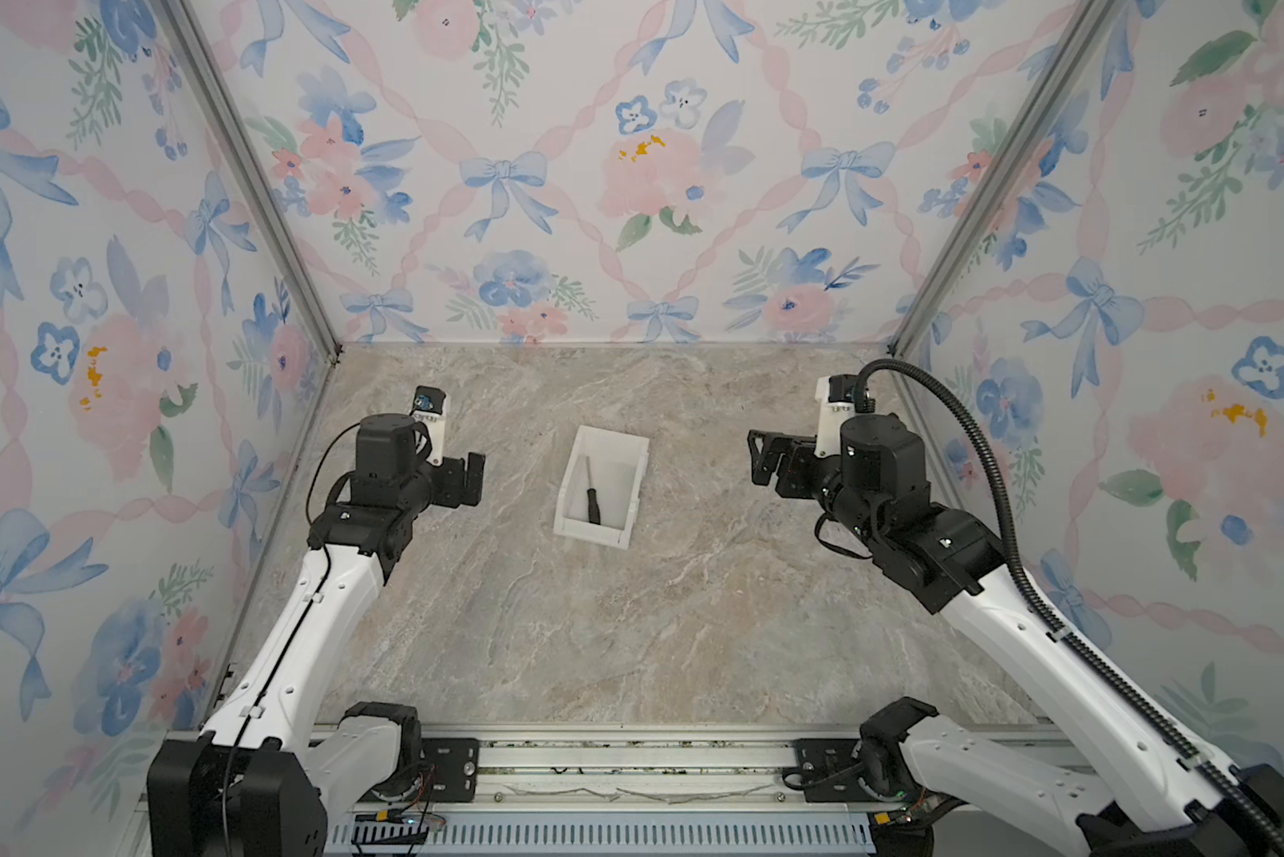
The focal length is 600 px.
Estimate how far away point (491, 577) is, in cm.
92.1
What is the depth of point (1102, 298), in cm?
78.4
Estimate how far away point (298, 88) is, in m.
0.870
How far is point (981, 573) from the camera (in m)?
0.489
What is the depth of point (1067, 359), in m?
0.832
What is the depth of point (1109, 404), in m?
0.770
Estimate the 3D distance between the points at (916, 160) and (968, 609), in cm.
76.0
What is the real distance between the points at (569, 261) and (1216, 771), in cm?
97.8
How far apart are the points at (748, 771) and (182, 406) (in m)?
0.889
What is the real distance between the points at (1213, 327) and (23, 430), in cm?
122.1
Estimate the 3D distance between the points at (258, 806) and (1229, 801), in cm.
61.9
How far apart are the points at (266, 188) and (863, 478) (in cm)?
97.6
